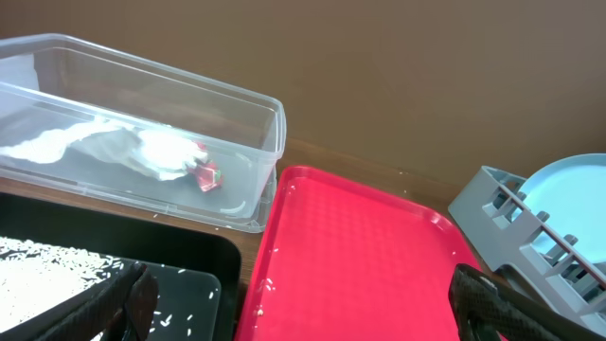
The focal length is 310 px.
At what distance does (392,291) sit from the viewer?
1.147ft

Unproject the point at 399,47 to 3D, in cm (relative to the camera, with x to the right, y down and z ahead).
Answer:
(17.2, -22.2, 55.1)

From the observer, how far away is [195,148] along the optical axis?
0.298 metres

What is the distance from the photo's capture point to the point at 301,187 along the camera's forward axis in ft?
1.555

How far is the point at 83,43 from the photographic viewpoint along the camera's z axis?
405 millimetres

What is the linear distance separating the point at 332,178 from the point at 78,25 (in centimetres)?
49.9

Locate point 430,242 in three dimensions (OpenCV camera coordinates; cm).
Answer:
(19.2, 10.7, 46.3)

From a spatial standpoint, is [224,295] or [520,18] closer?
[224,295]

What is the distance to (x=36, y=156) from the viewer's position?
307 millimetres

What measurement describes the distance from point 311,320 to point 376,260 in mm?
137

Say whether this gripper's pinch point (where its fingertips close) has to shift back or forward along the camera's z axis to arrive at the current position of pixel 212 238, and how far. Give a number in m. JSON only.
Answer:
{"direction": "forward", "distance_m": 0.183}

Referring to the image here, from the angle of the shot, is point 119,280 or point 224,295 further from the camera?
point 224,295

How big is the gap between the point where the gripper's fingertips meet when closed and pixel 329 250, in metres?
0.286

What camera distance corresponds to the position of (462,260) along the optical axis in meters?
0.444

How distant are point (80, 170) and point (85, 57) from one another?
19.3 centimetres

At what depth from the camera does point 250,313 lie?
0.264 metres

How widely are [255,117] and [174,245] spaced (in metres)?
0.247

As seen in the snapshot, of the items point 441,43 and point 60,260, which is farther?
point 441,43

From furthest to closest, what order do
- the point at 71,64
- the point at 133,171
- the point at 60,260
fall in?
the point at 71,64 > the point at 133,171 > the point at 60,260

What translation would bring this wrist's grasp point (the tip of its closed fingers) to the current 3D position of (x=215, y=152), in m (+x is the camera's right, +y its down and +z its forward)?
(-0.085, -0.052, 0.206)

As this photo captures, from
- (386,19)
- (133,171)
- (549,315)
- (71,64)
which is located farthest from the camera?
(386,19)

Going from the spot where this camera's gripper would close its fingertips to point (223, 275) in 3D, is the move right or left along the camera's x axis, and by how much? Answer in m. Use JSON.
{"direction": "left", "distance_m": 0.073}

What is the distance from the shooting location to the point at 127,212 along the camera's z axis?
32.5 cm

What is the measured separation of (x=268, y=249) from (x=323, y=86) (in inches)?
13.97

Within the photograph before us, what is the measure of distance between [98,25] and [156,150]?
369mm

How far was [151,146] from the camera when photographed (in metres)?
0.299

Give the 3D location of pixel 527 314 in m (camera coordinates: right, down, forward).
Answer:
(0.047, 0.030, 0.063)
